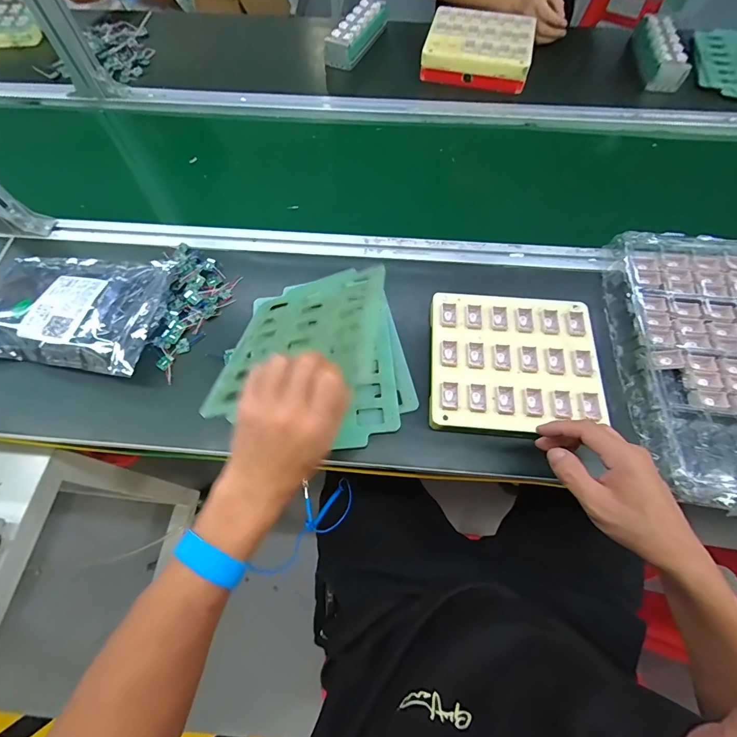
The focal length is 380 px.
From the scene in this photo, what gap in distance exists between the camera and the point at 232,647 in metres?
0.923

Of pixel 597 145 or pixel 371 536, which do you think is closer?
pixel 371 536

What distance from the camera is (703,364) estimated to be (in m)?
0.474

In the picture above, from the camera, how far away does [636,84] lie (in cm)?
80.0

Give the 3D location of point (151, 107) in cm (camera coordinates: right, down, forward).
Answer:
(-43.8, -52.6, 74.3)

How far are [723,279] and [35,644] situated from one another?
64.47 inches

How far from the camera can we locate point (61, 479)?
1.789 feet

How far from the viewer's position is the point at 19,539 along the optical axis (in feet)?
1.631

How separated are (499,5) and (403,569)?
3.957ft

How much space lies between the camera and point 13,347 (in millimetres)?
473

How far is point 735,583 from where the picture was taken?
0.944 meters

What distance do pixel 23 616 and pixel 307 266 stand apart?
1.198m

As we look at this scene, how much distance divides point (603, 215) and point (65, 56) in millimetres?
1241

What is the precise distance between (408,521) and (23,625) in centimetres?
113.1

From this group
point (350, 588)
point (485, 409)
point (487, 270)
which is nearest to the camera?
point (485, 409)

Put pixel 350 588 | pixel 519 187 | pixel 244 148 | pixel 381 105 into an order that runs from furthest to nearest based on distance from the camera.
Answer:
1. pixel 519 187
2. pixel 244 148
3. pixel 381 105
4. pixel 350 588

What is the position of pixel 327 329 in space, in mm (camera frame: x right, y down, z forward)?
(-44, -41, 397)

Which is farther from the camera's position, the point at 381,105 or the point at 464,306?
the point at 381,105

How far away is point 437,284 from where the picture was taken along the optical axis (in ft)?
1.823

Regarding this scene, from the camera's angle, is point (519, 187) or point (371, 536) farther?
point (519, 187)

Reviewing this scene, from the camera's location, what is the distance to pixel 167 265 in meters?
0.531

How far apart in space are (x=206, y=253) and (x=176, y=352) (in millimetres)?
164

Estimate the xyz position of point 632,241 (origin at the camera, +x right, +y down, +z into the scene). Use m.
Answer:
(0.365, -0.177, 0.531)
